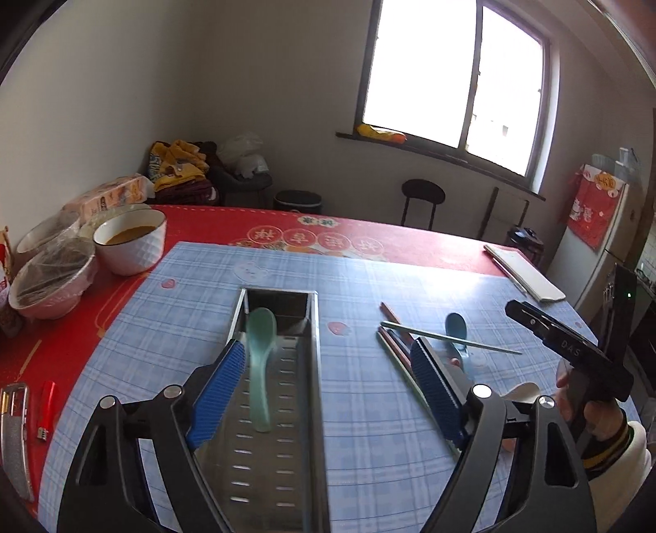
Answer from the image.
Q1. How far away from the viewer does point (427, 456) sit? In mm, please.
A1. 181 mm

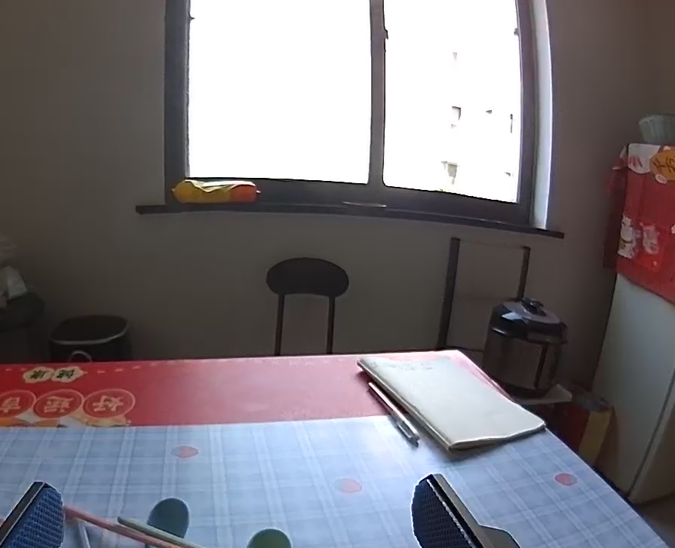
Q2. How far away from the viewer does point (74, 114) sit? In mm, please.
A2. 1175 mm

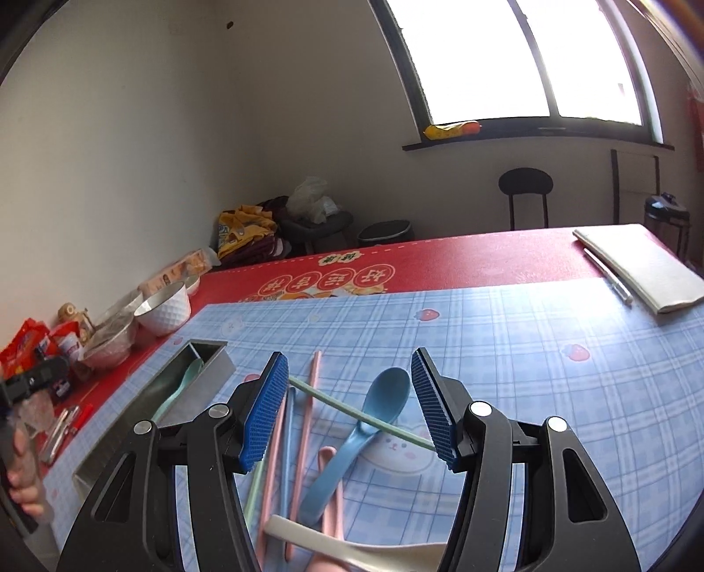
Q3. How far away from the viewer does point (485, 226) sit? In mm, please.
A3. 1090 mm

